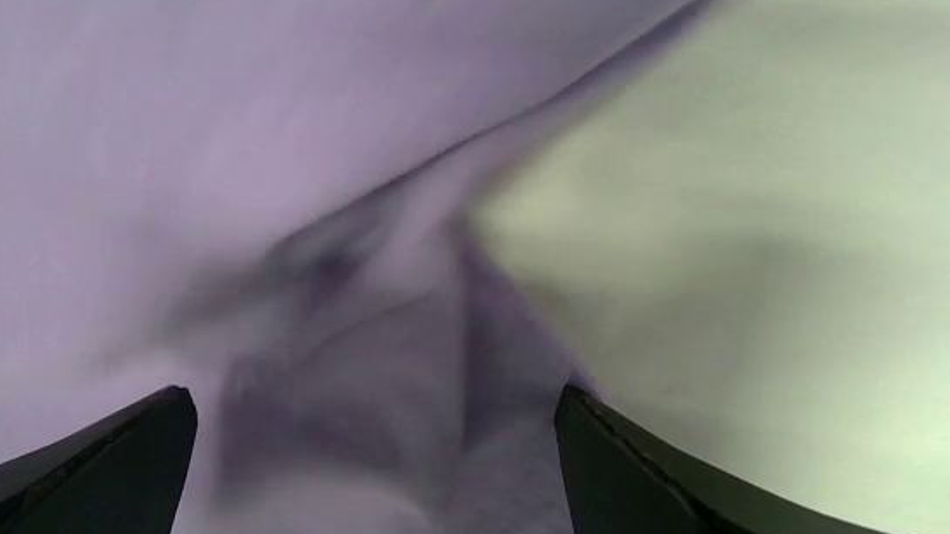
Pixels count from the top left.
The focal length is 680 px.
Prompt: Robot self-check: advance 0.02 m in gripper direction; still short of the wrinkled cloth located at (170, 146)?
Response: Yes

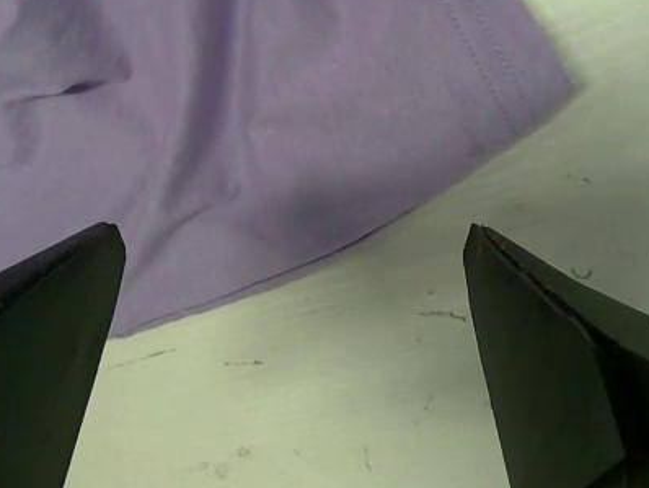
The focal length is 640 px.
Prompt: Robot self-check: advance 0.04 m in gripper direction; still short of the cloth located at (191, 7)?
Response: Yes

